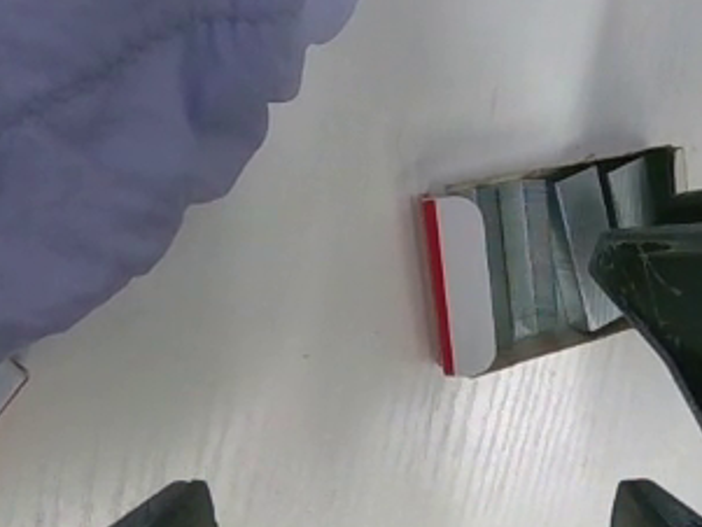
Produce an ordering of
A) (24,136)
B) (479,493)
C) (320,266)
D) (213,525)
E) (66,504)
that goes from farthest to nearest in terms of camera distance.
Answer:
1. (479,493)
2. (320,266)
3. (66,504)
4. (213,525)
5. (24,136)

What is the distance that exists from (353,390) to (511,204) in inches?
2.04

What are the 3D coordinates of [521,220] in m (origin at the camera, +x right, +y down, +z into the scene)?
(0.037, -0.009, 0.216)

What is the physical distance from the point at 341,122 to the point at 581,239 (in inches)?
2.45

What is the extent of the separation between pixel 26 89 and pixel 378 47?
10.4 centimetres

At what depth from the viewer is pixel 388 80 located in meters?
0.211

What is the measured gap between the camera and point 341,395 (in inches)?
8.30

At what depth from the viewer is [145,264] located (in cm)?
13.0

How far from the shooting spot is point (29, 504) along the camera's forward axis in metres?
0.182

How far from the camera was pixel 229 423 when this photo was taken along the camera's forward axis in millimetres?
199

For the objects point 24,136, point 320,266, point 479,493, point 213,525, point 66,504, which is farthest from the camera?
point 479,493

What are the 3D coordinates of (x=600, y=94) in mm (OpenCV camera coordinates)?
(59, -39, 237)

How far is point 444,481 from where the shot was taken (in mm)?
224

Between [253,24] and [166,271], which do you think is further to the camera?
[166,271]

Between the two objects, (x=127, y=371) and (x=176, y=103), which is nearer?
(x=176, y=103)

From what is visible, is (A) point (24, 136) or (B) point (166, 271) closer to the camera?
(A) point (24, 136)

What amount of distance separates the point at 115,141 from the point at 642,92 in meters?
0.157

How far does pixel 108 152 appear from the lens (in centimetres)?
12.4

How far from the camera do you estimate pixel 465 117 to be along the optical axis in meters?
0.220

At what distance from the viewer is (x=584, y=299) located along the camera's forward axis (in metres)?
0.229

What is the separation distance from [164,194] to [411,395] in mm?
104

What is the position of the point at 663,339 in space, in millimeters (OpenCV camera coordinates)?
(62, 15, 196)

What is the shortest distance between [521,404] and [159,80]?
13.6cm
